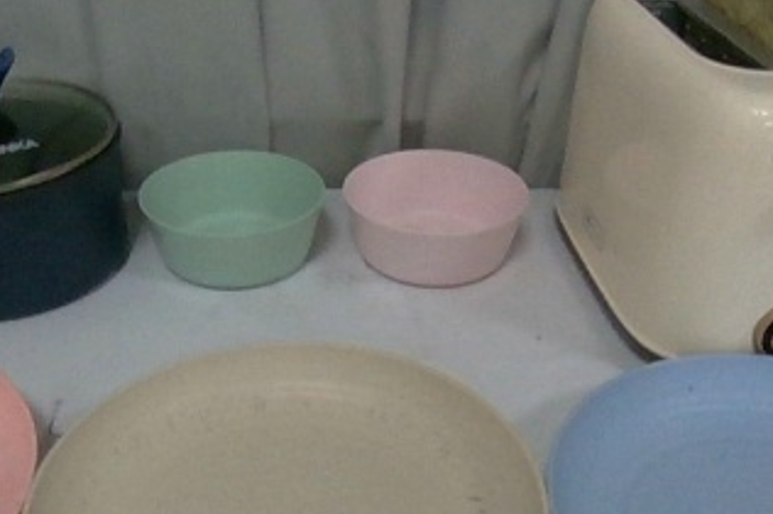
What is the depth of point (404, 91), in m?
0.643
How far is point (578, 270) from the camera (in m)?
0.609
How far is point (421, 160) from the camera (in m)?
0.670
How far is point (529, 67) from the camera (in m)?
0.643
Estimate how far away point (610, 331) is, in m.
0.562
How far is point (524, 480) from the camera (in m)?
0.419
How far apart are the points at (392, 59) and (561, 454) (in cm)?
31.1
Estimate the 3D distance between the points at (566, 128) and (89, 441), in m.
0.381
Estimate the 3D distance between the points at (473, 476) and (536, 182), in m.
0.312
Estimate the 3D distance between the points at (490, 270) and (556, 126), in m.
0.111
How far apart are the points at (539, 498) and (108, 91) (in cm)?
39.4
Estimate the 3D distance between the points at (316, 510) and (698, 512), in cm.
18.0
